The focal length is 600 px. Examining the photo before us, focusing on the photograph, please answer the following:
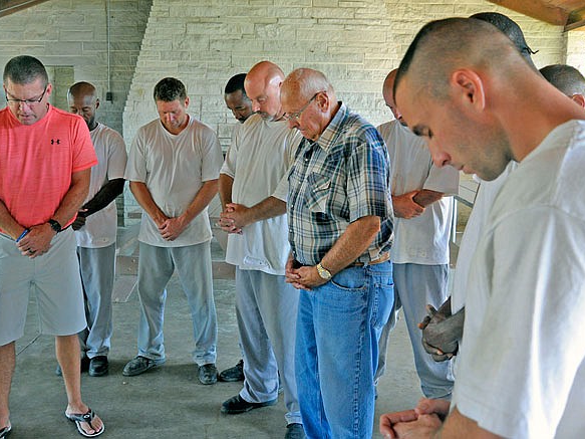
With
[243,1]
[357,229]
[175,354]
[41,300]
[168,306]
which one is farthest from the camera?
[243,1]

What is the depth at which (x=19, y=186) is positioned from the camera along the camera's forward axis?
259 centimetres

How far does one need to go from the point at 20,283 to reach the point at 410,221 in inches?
73.0

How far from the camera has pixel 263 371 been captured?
10.1 ft

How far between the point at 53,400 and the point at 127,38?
6867 mm

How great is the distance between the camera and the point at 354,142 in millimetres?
2053

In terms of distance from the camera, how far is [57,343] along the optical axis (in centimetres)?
277

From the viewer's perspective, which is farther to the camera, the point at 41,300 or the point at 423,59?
the point at 41,300

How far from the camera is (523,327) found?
0.71 m

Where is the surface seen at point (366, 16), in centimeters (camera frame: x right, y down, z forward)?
(93, -254, 751)

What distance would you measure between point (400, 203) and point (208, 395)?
1476 millimetres

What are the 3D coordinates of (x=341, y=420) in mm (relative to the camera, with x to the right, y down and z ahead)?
(172, 705, 2101)

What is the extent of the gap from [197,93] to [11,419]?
17.8 ft

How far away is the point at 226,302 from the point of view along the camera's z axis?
16.2 ft

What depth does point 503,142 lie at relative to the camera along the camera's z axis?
2.78 feet

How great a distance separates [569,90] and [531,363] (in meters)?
1.40

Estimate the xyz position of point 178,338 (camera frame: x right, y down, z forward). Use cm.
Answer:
(-79, 81, 409)

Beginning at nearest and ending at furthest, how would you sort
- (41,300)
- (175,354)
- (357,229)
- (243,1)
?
(357,229), (41,300), (175,354), (243,1)

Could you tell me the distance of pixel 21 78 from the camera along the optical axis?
2.50 m

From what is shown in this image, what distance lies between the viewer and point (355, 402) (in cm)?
209

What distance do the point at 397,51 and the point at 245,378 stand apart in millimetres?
5837

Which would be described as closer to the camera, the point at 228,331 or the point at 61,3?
the point at 228,331
